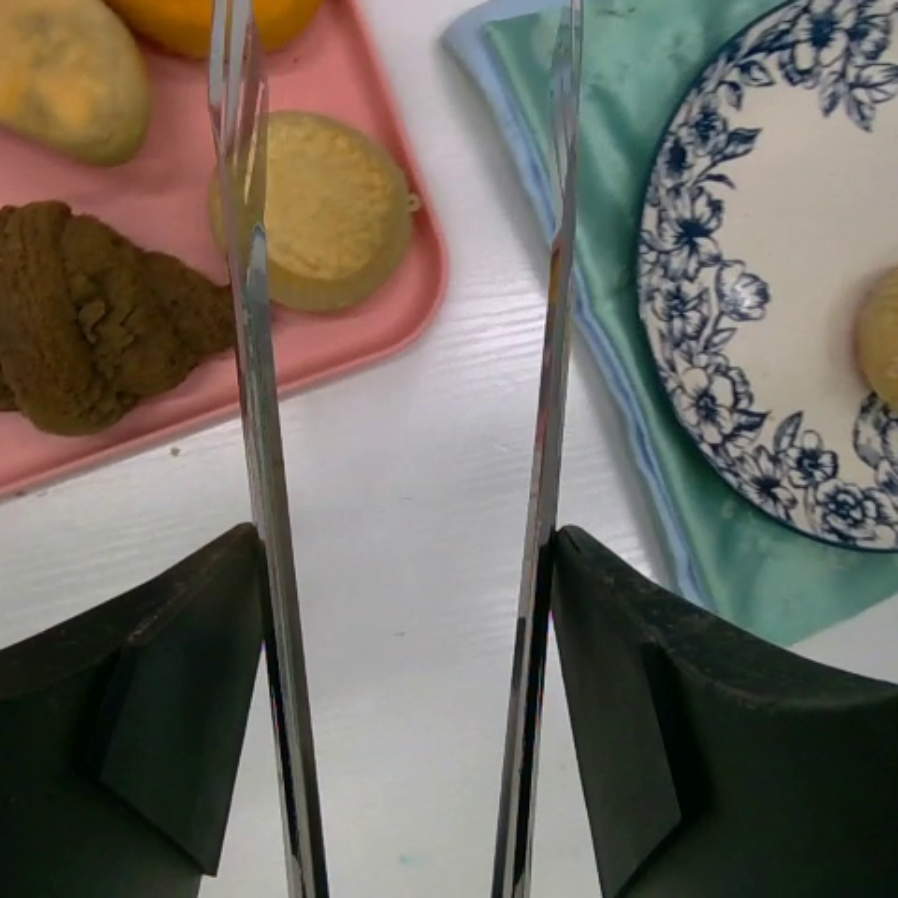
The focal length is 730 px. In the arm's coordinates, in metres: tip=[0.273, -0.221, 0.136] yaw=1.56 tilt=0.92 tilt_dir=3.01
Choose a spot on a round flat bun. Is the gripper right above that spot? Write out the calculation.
Round flat bun: at (326, 204)
Going straight down, the gripper lands at: (372, 509)
Error right in the picture ≈ -0.016 m
Error up in the picture ≈ 0.098 m
Picture right, in the arm's axes = (cos(yaw), sin(yaw)) = (cos(1.56), sin(1.56)) = (0.011, 1.000)
Picture up, in the arm's axes = (-sin(yaw), cos(yaw)) = (-1.000, 0.011)
Move = error right × picture right + error up × picture up = -0.016 × (0.011, 1.000) + 0.098 × (-1.000, 0.011) = (-0.098, -0.015) m
New position = tip + move = (0.273, -0.221) + (-0.098, -0.015) = (0.175, -0.236) m
Distance to move = √((-0.098)² + (-0.015)²) = 0.099 m
Lined up (within 0.02 m)? 0.099 ≥ 0.02, so no
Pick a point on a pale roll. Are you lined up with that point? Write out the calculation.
Pale roll: at (12, 66)
Going straight down, the gripper lands at: (372, 509)
Error right in the picture ≈ -0.105 m
Error up in the picture ≈ 0.131 m
Picture right, in the arm's axes = (cos(yaw), sin(yaw)) = (cos(1.56), sin(1.56)) = (0.011, 1.000)
Picture up, in the arm's axes = (-sin(yaw), cos(yaw)) = (-1.000, 0.011)
Move = error right × picture right + error up × picture up = -0.105 × (0.011, 1.000) + 0.131 × (-1.000, 0.011) = (-0.132, -0.104) m
New position = tip + move = (0.273, -0.221) + (-0.132, -0.104) = (0.141, -0.325) m
Distance to move = √((-0.132)² + (-0.104)²) = 0.168 m
Lined up (within 0.02 m)? 0.168 ≥ 0.02, so no
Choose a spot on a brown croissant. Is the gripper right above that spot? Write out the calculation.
Brown croissant: at (40, 320)
Going straight down, the gripper lands at: (372, 509)
Error right in the picture ≈ -0.096 m
Error up in the picture ≈ 0.057 m
Picture right, in the arm's axes = (cos(yaw), sin(yaw)) = (cos(1.56), sin(1.56)) = (0.011, 1.000)
Picture up, in the arm's axes = (-sin(yaw), cos(yaw)) = (-1.000, 0.011)
Move = error right × picture right + error up × picture up = -0.096 × (0.011, 1.000) + 0.057 × (-1.000, 0.011) = (-0.058, -0.095) m
New position = tip + move = (0.273, -0.221) + (-0.058, -0.095) = (0.215, -0.316) m
Distance to move = √((-0.058)² + (-0.095)²) = 0.111 m
Lined up (within 0.02 m)? 0.111 ≥ 0.02, so no
